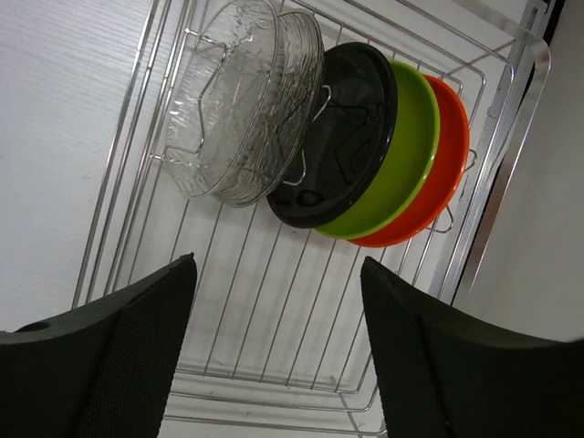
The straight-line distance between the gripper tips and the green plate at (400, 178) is 146 mm.
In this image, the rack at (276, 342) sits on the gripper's left.
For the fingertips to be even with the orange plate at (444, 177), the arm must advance 105 mm.
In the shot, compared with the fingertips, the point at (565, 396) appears lower.
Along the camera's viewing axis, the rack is 397 mm out.
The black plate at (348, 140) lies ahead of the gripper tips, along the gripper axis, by 157 mm.
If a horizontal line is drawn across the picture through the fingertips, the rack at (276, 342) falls below it.
